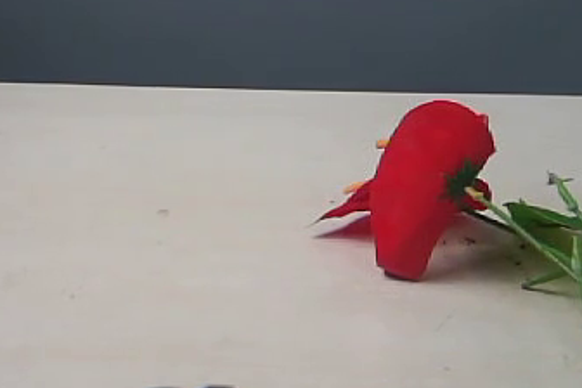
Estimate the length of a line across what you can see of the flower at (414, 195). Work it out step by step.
Actual size ≈ 8.5 cm
Endpoints: (374, 242), (484, 115)
Size in the image = √((484 - 374)² + (242 - 115)²) = 168 px
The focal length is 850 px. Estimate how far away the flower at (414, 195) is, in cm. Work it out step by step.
Depth = focal length × actual size / size in the image = 850 × 8.5 / 168 = 43.0 cm
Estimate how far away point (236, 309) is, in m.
0.429
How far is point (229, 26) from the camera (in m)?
0.882
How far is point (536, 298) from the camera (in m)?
0.442
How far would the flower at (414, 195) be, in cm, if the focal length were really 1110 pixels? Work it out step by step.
Depth = focal length × actual size / size in the image = 1110 × 8.5 / 168 = 56.2 cm
